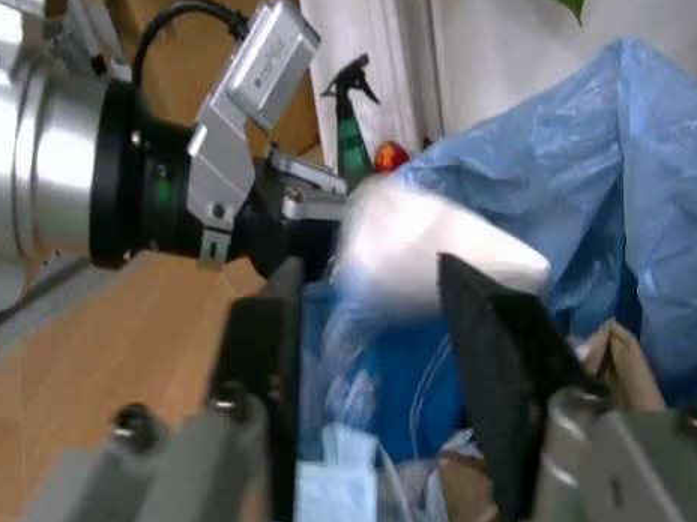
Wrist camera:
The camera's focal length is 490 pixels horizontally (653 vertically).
<question>The surface at (660, 105) and the surface at (111, 350): how much farther off is the second one?</question>
<answer>roughly 25.5 inches</answer>
<question>The surface at (437, 224) and the surface at (431, 114): how much farther off is the second one?</question>
<answer>roughly 31.6 inches</answer>
<question>In terms of depth, which comes first from the camera: the surface at (15, 198) or the surface at (467, 158)?</question>
<answer>the surface at (15, 198)</answer>
<question>Looking at this photo, what's the depth of the surface at (544, 149)?</question>
<answer>roughly 8.6 inches</answer>
<question>How much distance lies between the surface at (15, 198) and the surface at (111, 350), point to point?</question>
<answer>roughly 28.1 inches</answer>
